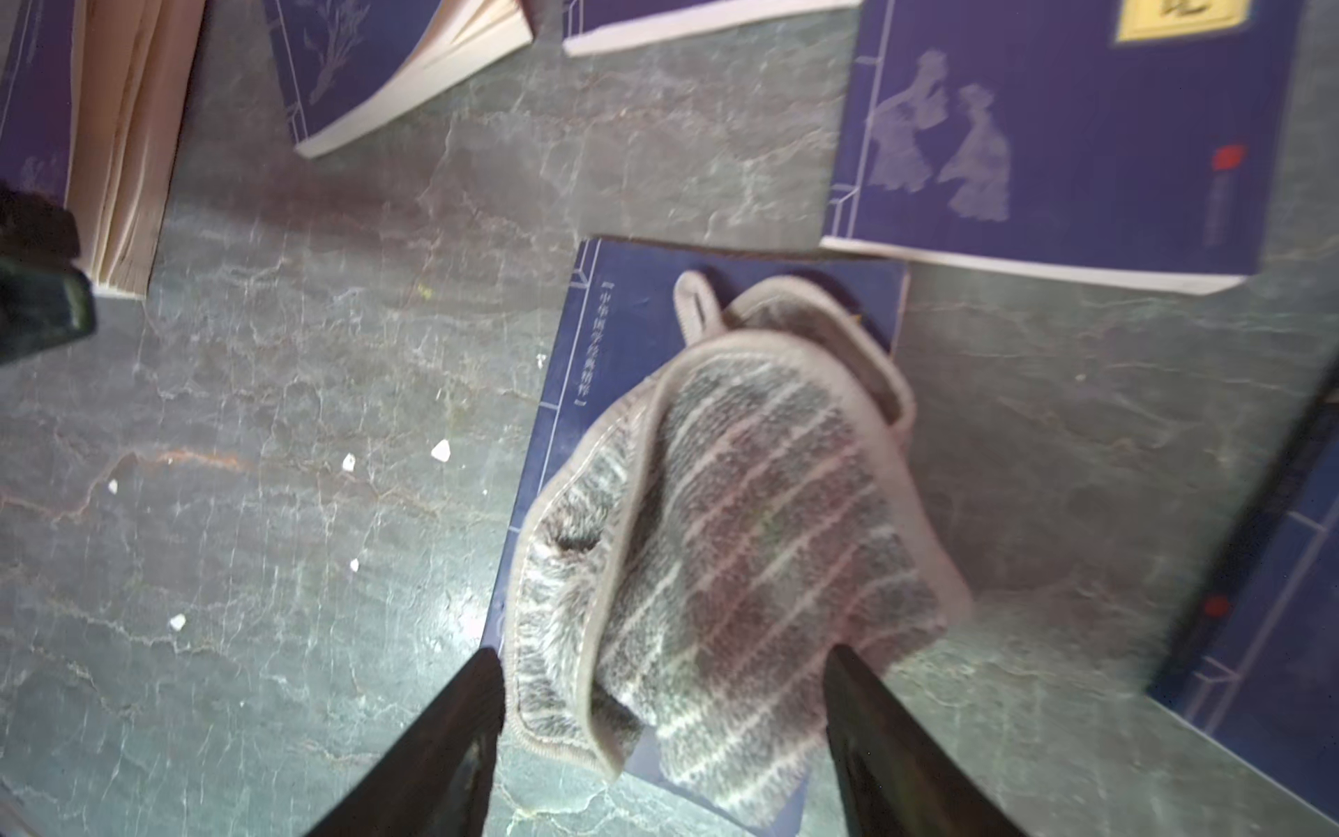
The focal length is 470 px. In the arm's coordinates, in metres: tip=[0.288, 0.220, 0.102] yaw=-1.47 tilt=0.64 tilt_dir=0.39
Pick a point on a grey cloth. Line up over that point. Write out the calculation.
Grey cloth: pixel (724, 543)
Spot straight below the gripper: (692, 627)
Offset right in the picture: about 0.009 m
Offset up in the picture: about 0.022 m
Picture right, in the arm's axes = (cos(yaw), sin(yaw)) = (cos(-1.47), sin(-1.47)) = (0.101, -0.995)
Picture up, in the arm's axes = (-sin(yaw), cos(yaw)) = (0.995, 0.101)
Move = offset right * picture right + offset up * picture up = 0.009 * (0.101, -0.995) + 0.022 * (0.995, 0.101) = (0.023, -0.007) m
Goal = tip + move = (0.288, 0.220) + (0.023, -0.007) = (0.311, 0.213) m
Distance to move = sqrt(0.023^2 + (-0.007)^2) = 0.024 m
Lined up to begin with (within 0.02 m)? 0.024 >= 0.02, so no
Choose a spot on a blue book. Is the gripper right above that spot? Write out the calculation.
Blue book: pixel (623, 326)
Spot straight below the gripper: (692, 627)
Offset right in the picture: about -0.034 m
Offset up in the picture: about 0.097 m
Picture right, in the arm's axes = (cos(yaw), sin(yaw)) = (cos(-1.47), sin(-1.47)) = (0.101, -0.995)
Picture up, in the arm's axes = (-sin(yaw), cos(yaw)) = (0.995, 0.101)
Move = offset right * picture right + offset up * picture up = -0.034 * (0.101, -0.995) + 0.097 * (0.995, 0.101) = (0.093, 0.044) m
Goal = tip + move = (0.288, 0.220) + (0.093, 0.044) = (0.381, 0.264) m
Distance to move = sqrt(0.093^2 + 0.044^2) = 0.103 m
Lined up (within 0.02 m)? 0.103 >= 0.02, so no
